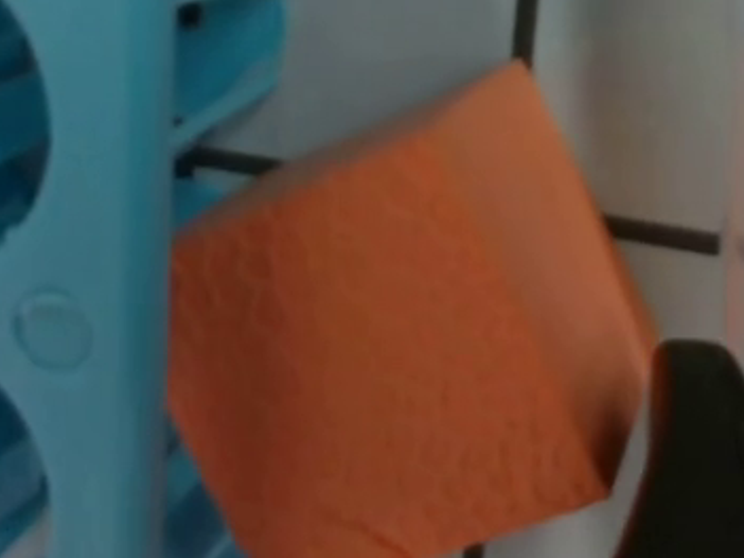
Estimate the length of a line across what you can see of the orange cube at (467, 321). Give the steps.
Actual span ~ 4.5 cm
Edges: (192, 449), (617, 252)
Apparent span = sqrt((617 - 192)**2 + (449 - 252)**2) = 468 px
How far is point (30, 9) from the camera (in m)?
0.090
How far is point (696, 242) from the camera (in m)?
0.135
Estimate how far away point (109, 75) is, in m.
0.091
